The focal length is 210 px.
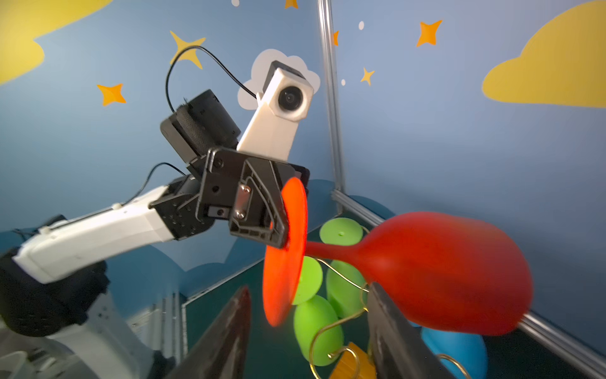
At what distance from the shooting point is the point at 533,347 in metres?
0.467

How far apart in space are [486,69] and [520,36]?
6.1 cm

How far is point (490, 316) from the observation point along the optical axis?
143mm

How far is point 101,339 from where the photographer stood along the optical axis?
0.349 metres

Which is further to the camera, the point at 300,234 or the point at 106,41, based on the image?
the point at 106,41

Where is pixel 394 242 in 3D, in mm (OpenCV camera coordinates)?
(61, 44, 147)

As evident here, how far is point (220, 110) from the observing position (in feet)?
0.790

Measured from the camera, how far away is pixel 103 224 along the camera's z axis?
26.6cm

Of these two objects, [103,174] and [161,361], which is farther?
[103,174]

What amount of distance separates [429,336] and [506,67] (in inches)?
17.63

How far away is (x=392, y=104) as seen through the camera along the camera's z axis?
616 mm

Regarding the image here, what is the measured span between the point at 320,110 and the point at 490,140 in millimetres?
540

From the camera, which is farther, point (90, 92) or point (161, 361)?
point (90, 92)

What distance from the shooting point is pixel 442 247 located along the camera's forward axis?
145 mm

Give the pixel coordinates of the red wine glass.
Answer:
(436, 272)

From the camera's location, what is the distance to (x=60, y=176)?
20.86 inches

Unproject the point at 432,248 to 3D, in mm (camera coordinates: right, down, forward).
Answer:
(86, 47, 144)

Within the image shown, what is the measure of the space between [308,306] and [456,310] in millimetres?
264
